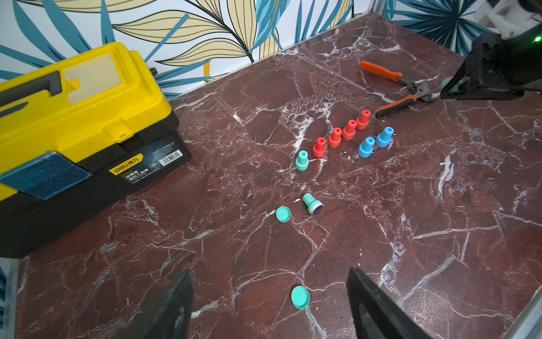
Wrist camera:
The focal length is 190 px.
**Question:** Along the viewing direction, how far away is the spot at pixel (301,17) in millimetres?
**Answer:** 610

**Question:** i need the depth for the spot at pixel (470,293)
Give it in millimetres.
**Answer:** 278

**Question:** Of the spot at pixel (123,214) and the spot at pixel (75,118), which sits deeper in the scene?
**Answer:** spot at pixel (123,214)

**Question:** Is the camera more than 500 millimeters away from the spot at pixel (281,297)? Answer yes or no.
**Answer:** no

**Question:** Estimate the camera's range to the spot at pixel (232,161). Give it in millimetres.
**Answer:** 410

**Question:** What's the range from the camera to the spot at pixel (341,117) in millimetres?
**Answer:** 455

